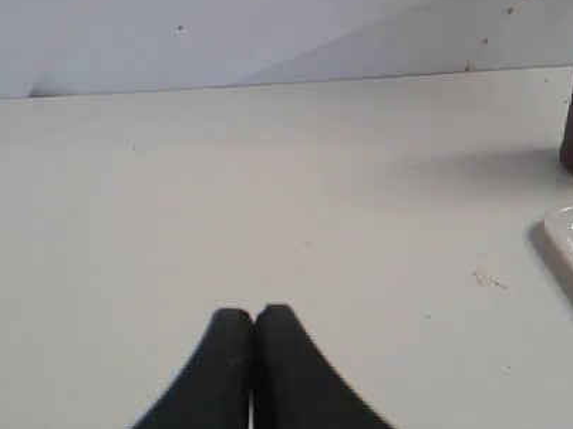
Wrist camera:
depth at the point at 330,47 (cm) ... 66.7
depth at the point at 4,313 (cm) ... 40.3
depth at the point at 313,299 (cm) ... 41.2
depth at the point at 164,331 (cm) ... 38.9
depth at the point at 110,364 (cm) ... 36.8
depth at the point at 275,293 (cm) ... 41.7
